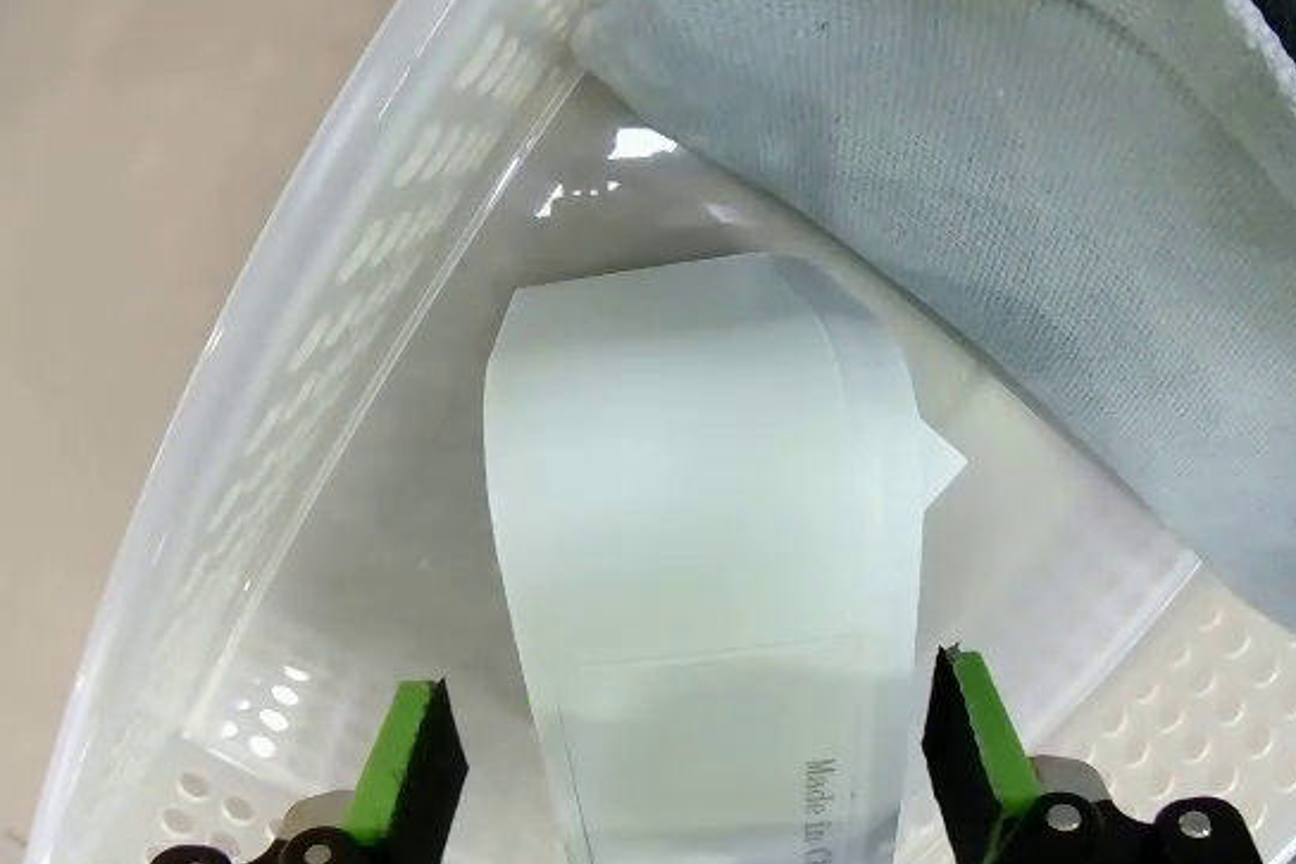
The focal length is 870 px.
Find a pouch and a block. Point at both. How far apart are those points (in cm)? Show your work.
Pouch: pixel (1004, 158), depth ≈ 9.2 cm
Block: pixel (692, 562), depth ≈ 9.6 cm
Offset in the image plane ≈ 6.0 cm
Depth offset = 9.6 − 9.2 = 0.4 cm
Distance = √(offset in the image plane² + depth offset²) = √(6.0² + 0.4²) = 6.0 cm
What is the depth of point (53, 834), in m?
0.107
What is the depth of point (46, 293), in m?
0.148
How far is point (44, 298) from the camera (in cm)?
14.8
